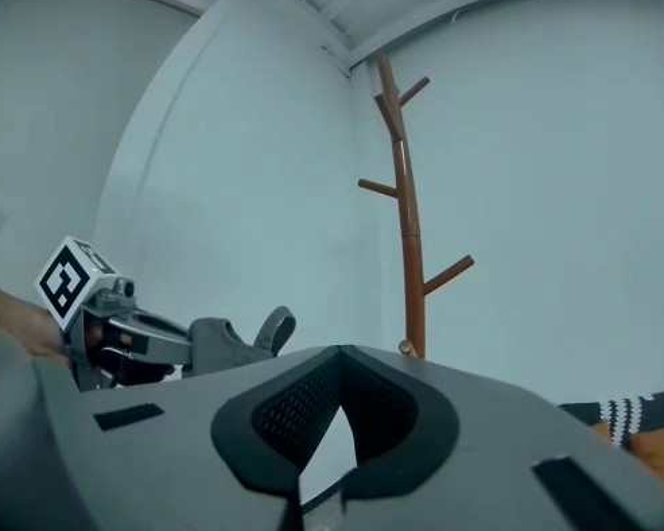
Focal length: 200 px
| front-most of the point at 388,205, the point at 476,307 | the point at 476,307 |
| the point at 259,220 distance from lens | 0.625 m |
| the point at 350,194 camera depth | 0.919 m |
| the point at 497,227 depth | 0.613 m |
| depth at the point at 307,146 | 0.753 m |
